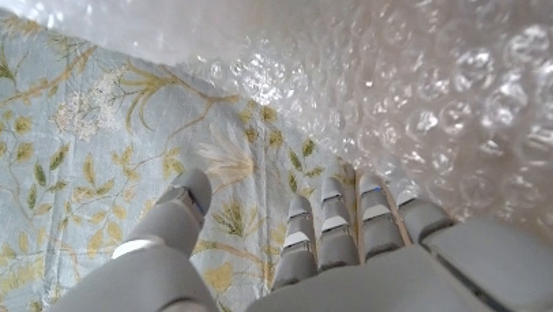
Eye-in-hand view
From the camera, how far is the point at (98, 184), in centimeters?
About 51.4 centimeters from the camera.
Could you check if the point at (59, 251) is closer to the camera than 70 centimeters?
Yes
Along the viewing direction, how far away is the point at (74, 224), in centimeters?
The point at (74, 224) sits about 49.4 centimeters away.
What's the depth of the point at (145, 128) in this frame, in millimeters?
That's 538 millimeters.
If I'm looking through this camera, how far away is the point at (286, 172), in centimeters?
52.8 centimeters, roughly.
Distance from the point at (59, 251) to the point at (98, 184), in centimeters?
Just about 11.0 centimeters.
